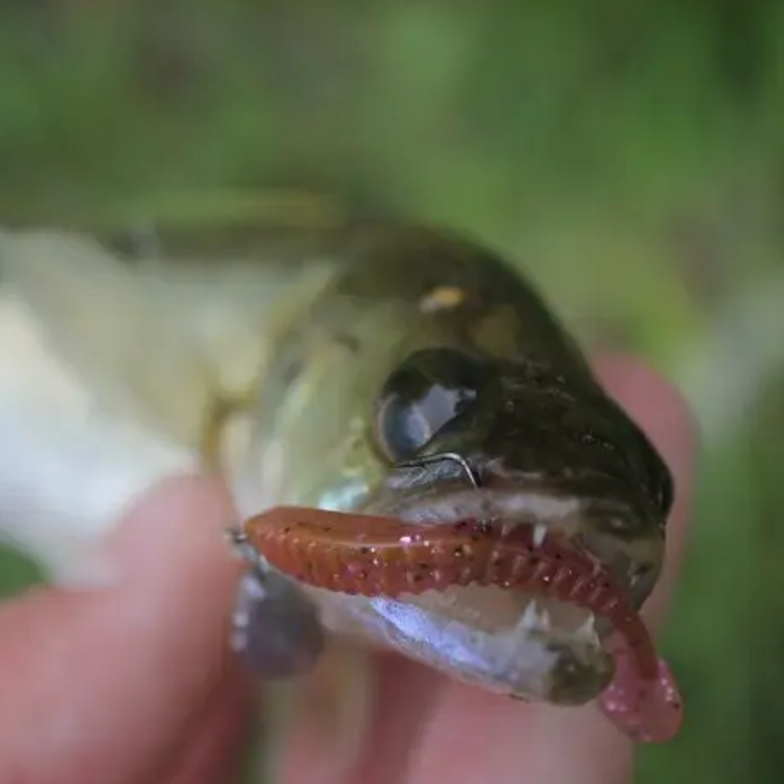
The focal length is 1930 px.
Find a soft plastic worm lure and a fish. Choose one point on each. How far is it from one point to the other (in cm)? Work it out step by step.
Soft plastic worm lure: at (472, 565), depth ≈ 18.7 cm
Fish: at (235, 381), depth ≈ 26.7 cm
Offset in the image plane ≈ 2.9 cm
Depth offset = 26.7 − 18.7 = 8.0 cm
Distance = √(offset in the image plane² + depth offset²) = √(2.9² + 8.0²) = 8.5 cm
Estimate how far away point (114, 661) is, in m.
0.233
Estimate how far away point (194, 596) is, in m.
0.239
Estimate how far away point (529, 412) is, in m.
0.203
